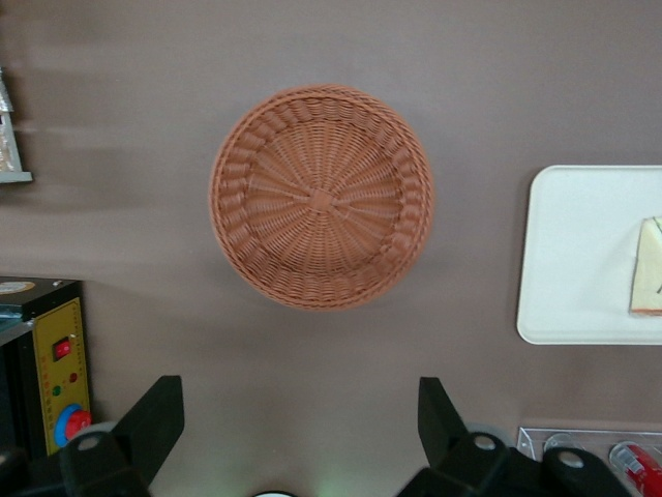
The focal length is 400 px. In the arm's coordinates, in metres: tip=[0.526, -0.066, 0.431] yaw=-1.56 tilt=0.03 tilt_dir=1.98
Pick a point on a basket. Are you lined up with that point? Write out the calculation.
Basket: at (321, 191)
Going straight down, the gripper lands at: (332, 238)
Offset right in the image: about -0.015 m
Offset up in the image: about 0.067 m
Image right, in the arm's axes = (cos(yaw), sin(yaw)) = (cos(-1.56), sin(-1.56)) = (0.011, -1.000)
Image up, in the arm's axes = (-sin(yaw), cos(yaw)) = (1.000, 0.011)
Move = offset right * image right + offset up * image up = -0.015 * (0.011, -1.000) + 0.067 * (1.000, 0.011) = (0.067, 0.016) m
Target = tip + move = (0.526, -0.066) + (0.067, 0.016) = (0.593, -0.050) m
Length of the move = sqrt(0.067^2 + 0.016^2) = 0.069 m
Lined up (within 0.02 m)? 0.069 >= 0.02, so no
